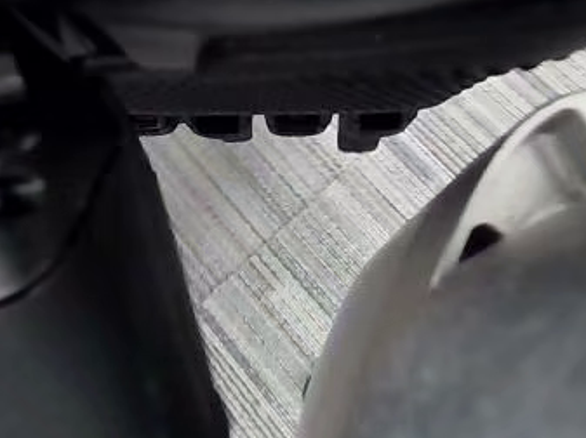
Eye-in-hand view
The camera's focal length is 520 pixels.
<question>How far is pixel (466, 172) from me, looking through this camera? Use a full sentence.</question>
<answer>Seen from the camera, pixel (466, 172) lies at a depth of 8.1 cm.</answer>
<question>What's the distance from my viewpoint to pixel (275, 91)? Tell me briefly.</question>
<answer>The picture puts pixel (275, 91) at a depth of 7.3 cm.</answer>
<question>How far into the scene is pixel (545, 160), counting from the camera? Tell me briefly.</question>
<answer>Looking through the camera, pixel (545, 160) is about 7.5 cm away.</answer>
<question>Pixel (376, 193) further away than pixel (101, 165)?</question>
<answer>Yes.</answer>
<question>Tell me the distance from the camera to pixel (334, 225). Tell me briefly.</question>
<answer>Pixel (334, 225) lies at roughly 56.7 cm from the camera.</answer>
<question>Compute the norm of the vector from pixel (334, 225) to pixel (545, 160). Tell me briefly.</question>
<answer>The 3D distance between pixel (334, 225) and pixel (545, 160) comes to 49.2 cm.</answer>
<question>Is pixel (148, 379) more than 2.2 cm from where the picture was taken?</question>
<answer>Yes.</answer>
